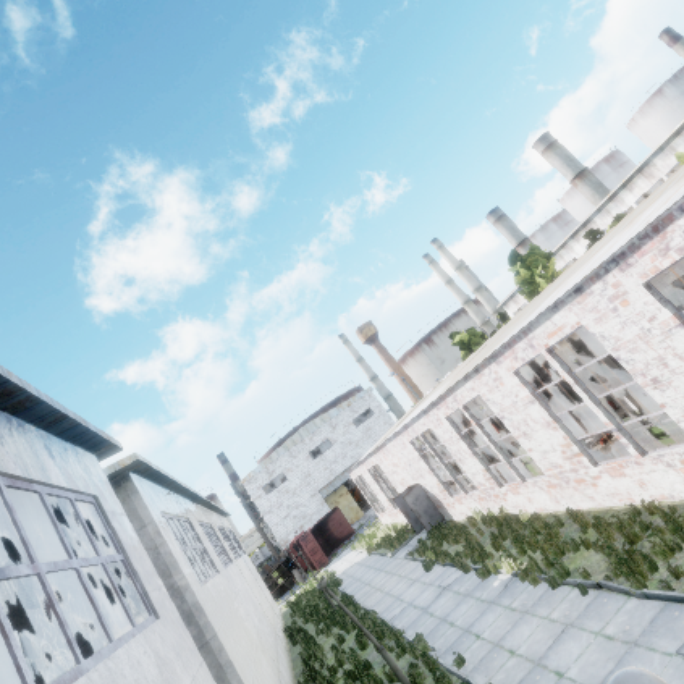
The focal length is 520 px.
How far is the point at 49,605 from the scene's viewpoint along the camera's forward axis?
524 centimetres

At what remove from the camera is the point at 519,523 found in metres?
18.4

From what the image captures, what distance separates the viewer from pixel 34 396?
6.67 metres

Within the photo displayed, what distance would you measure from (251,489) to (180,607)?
50.1 meters

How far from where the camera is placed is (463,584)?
17858 mm

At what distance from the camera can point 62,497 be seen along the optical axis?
727cm

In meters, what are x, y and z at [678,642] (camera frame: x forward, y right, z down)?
(8.54, 5.08, 4.46)

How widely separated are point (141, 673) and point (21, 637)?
4182mm

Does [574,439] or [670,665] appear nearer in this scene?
[670,665]

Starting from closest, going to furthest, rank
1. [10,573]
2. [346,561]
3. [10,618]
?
[10,573]
[10,618]
[346,561]

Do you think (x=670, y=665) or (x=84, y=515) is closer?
(x=670, y=665)

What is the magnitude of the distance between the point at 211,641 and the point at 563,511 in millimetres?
11079

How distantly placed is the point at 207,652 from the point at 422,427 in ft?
44.8

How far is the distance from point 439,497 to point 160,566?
1763 cm

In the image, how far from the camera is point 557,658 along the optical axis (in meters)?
10.5

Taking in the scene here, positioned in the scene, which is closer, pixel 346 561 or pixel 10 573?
pixel 10 573

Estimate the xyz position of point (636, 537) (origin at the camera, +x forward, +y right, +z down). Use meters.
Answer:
(12.02, 6.42, 4.16)

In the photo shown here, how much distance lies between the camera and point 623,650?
9.31 meters

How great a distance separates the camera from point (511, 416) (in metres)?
16.4

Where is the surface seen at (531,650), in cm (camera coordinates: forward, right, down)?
(1136, 381, 611)

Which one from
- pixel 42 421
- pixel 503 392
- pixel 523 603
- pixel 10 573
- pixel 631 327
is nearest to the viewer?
pixel 10 573

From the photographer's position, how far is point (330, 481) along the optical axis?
61861 mm

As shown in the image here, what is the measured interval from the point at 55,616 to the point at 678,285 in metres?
41.4
